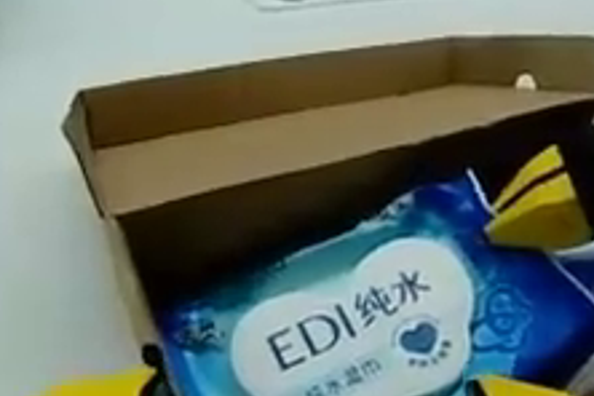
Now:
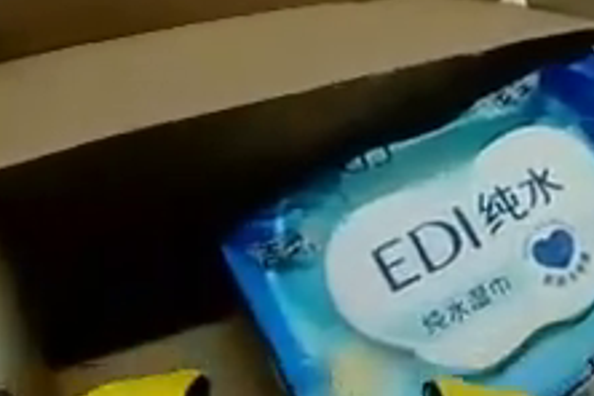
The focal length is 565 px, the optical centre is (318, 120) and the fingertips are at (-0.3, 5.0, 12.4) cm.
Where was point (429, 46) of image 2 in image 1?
[451, 123]
